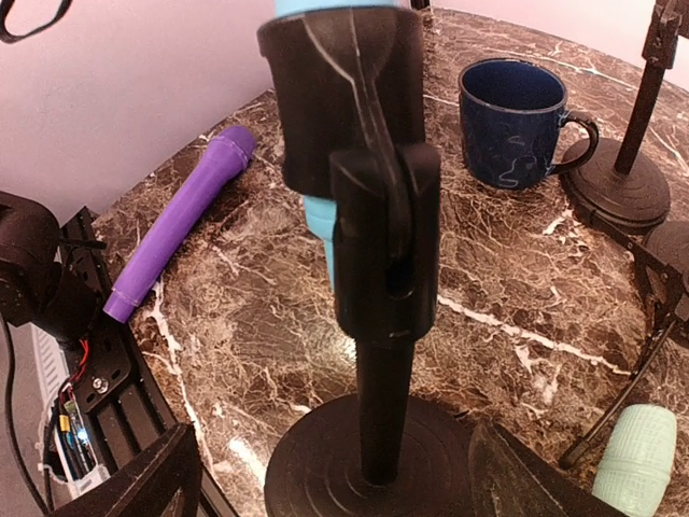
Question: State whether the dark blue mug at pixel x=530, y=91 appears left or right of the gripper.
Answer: right

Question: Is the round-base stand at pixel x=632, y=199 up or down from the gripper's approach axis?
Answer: up

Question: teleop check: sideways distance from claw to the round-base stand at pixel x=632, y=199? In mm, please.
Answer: right 243

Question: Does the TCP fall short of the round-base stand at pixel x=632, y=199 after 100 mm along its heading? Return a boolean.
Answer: true

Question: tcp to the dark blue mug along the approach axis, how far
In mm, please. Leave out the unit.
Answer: 243

